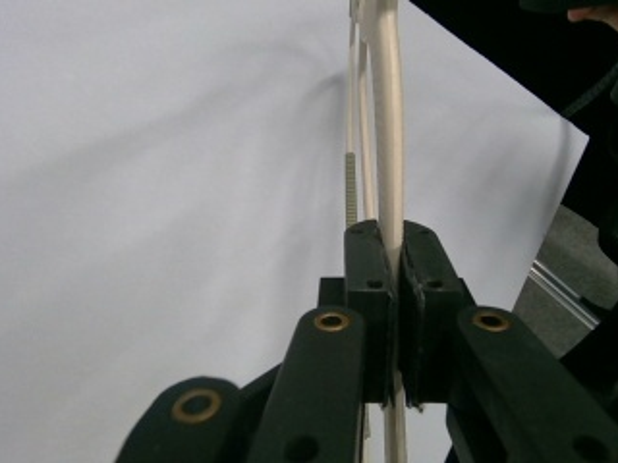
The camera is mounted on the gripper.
Measured from the camera, the cream bar at column 385, row 116 is 8.6 centimetres away.
Seen from the camera, the surface at column 296, row 60 lies at a depth of 32.6 centimetres.
Of the surface at column 232, row 411 and the surface at column 472, row 263, the shallower in depth is the surface at column 232, row 411.
From the viewpoint of this photo, the surface at column 404, row 334 is 8.5 centimetres away.
In this image, the depth of the surface at column 396, row 425 is roughly 9.0 centimetres.
